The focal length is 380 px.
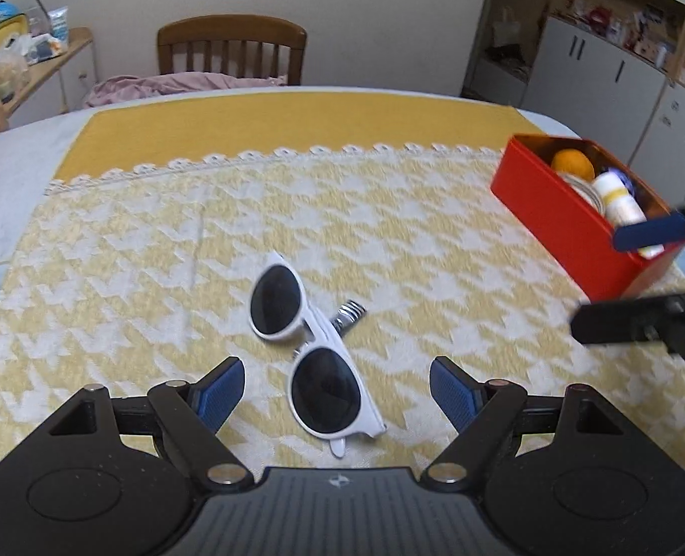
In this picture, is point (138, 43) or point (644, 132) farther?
point (644, 132)

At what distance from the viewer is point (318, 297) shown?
0.239m

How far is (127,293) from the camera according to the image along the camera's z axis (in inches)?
8.56

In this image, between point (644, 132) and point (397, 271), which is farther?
point (644, 132)

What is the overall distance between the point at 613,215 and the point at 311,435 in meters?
0.332

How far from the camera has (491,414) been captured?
0.083m

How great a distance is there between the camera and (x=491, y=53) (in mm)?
2483

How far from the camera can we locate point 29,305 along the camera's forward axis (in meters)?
0.195

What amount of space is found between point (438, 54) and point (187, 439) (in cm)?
141.4

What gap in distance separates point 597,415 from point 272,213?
0.260 m

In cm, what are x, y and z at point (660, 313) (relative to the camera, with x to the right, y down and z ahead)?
(11.7, 1.3, 10.1)

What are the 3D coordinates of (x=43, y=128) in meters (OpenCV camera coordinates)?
(-0.415, -0.207, 0.368)

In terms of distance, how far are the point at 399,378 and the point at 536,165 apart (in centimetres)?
22.9

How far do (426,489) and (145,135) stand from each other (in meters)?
0.426

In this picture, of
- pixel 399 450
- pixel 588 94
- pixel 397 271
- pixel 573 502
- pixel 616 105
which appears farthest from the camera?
pixel 588 94

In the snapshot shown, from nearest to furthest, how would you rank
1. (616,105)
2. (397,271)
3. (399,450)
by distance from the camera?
1. (399,450)
2. (397,271)
3. (616,105)

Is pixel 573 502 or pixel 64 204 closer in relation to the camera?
pixel 573 502

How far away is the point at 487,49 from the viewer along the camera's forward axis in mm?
2491

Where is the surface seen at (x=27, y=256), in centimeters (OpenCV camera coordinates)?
(-25.2, -1.6, 22.2)

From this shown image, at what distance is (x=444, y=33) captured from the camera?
1.085 metres

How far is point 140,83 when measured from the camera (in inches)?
29.47

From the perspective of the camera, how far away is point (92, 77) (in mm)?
771

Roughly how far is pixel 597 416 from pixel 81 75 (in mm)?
1104
